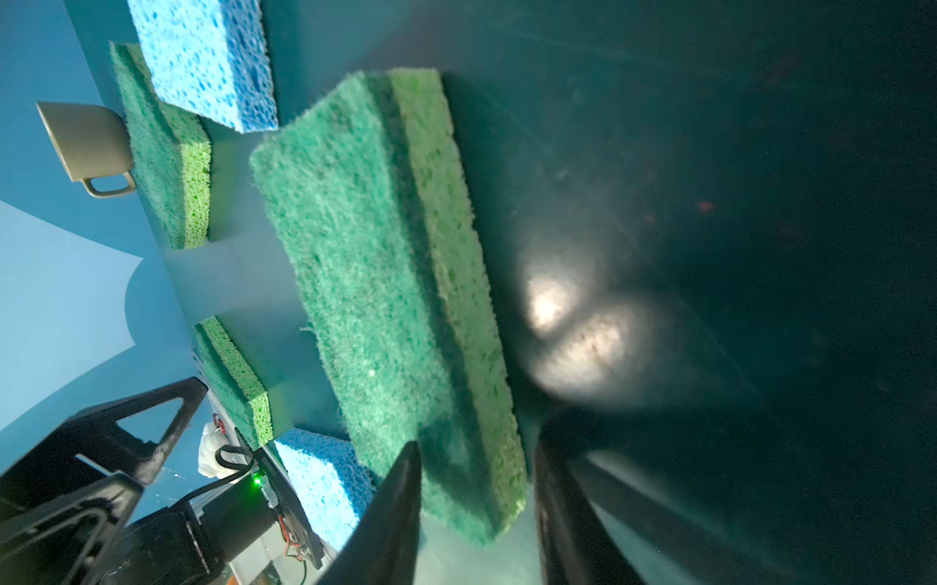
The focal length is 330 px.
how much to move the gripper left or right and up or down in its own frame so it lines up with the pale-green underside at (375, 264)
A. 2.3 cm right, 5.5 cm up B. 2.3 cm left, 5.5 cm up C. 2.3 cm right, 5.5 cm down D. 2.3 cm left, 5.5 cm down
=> B.
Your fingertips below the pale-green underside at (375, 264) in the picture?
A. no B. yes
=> B.
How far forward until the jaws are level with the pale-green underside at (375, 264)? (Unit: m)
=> 0.009 m.
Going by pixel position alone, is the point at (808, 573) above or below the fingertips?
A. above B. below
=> B.
